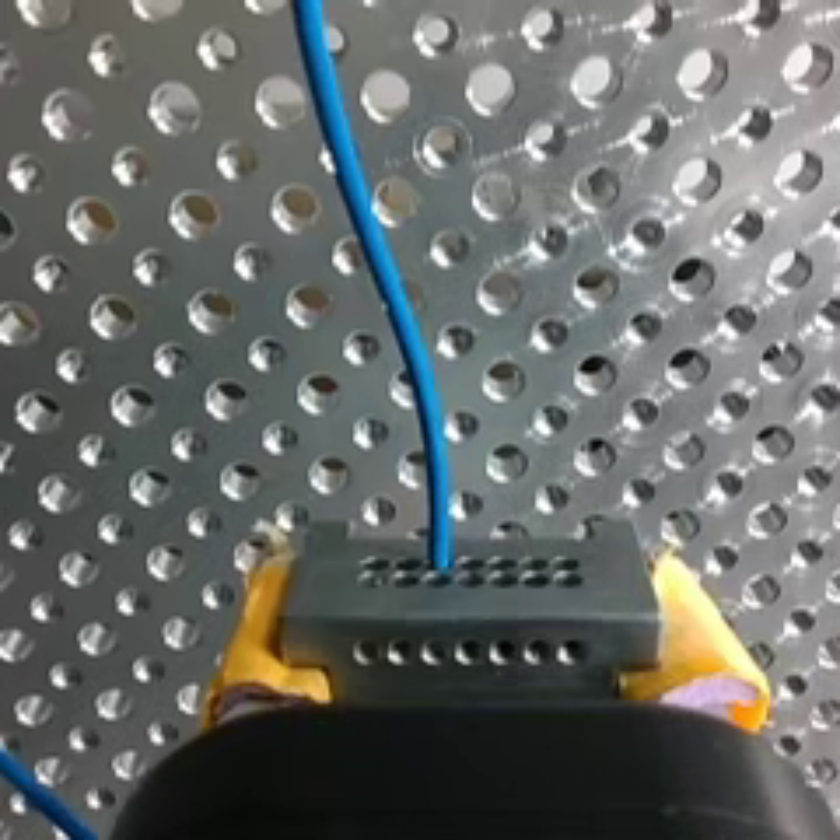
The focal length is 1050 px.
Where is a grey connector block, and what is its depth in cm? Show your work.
Position in the image: (516, 628)
Edge pixels: (285, 612), (656, 612)
Apparent span = 656 − 285 = 371 px
True span ≈ 4.1 cm
Depth = focal length × true span ÷ apparent span = 1050 × 4.1 ÷ 371 = 11.6 cm
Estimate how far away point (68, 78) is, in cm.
19.7
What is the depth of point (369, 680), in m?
0.117
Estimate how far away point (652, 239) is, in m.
0.217
